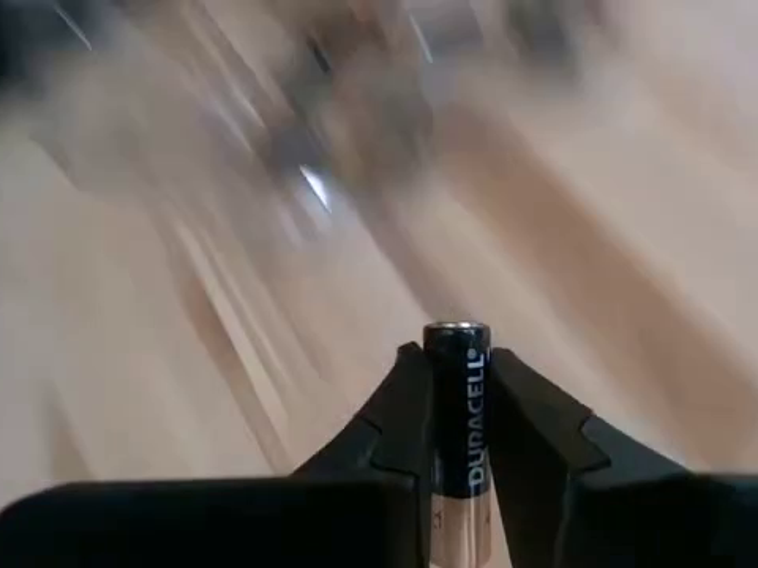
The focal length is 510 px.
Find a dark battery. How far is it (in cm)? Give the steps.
Pixel: (458, 341)
Edges: (457, 322), (457, 497)
Apparent size = 497 − 322 = 175 px
Physical size ≈ 3.1 cm
Depth = focal length × physical size ÷ apparent size = 510 × 3.1 ÷ 175 = 9.0 cm
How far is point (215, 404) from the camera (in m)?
0.239
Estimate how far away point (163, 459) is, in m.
0.237
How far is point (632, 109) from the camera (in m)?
0.228
